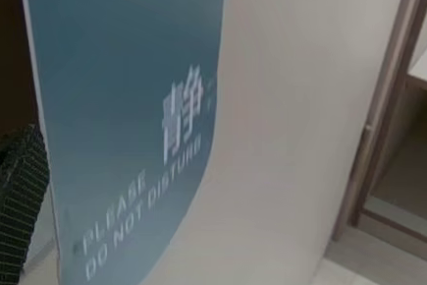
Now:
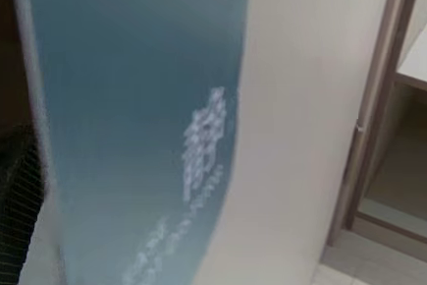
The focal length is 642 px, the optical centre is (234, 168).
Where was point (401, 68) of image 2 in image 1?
[413, 70]
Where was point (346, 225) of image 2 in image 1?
[352, 222]
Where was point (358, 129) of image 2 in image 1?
[368, 127]
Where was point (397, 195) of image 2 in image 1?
[404, 194]
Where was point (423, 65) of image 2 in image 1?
out of view
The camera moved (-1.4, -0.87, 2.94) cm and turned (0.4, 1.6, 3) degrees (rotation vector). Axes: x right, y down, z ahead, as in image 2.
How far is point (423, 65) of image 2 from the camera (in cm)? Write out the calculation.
Match in image 1: out of view, so can't triangulate
Depth by eye ≈ 107.8 cm
